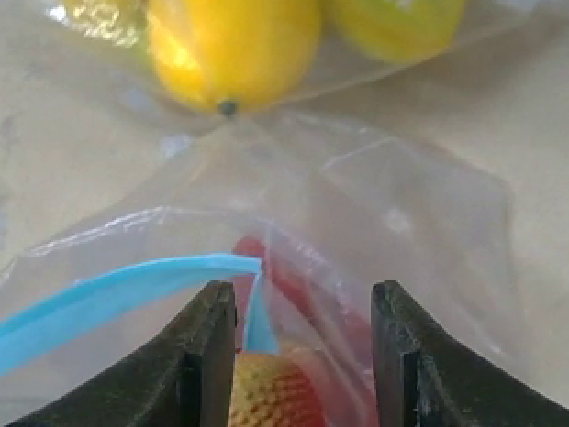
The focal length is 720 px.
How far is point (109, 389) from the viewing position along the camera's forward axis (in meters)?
0.090

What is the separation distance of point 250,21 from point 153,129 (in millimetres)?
142

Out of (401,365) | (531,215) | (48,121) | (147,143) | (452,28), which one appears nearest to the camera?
(401,365)

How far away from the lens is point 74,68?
1.301ft

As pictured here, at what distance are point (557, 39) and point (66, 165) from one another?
0.852 ft

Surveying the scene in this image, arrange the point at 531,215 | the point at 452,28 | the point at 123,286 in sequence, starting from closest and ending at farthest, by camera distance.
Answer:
the point at 123,286, the point at 452,28, the point at 531,215

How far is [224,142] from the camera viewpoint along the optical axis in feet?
1.166

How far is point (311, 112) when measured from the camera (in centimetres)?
33.5

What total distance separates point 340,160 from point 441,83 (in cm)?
5.6

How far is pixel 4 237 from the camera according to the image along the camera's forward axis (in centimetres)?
42.2

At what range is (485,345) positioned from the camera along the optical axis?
301 millimetres

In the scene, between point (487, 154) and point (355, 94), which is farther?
point (355, 94)

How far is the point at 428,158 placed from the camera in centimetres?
31.1

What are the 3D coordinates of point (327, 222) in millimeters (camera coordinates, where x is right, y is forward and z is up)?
(20, 332, -4)

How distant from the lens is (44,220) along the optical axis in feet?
1.338

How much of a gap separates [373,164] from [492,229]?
0.197ft

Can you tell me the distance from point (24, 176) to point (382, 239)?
0.705 feet

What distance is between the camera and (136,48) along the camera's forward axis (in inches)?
10.13

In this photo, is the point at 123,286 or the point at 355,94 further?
the point at 355,94

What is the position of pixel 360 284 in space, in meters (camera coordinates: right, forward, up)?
(0.035, 0.326, -0.032)

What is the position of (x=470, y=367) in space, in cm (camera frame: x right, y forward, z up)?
(2.5, 9.5, -2.0)

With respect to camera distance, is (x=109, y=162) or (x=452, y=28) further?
(x=109, y=162)

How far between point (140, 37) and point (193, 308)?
0.512 feet
